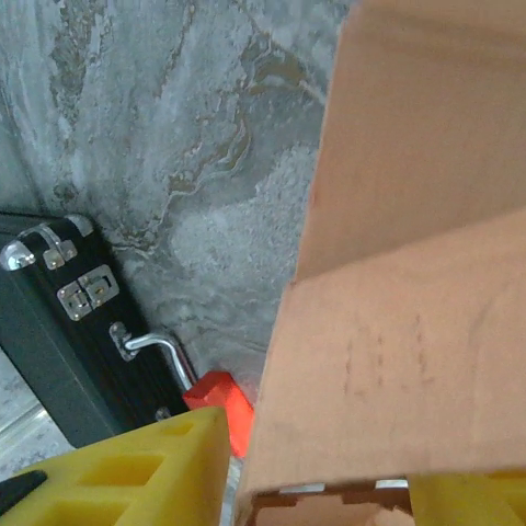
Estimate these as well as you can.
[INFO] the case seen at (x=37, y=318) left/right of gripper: left
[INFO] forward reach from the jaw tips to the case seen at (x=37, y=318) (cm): 18.9
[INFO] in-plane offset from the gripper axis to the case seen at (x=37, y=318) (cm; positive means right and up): -19.6, -9.3
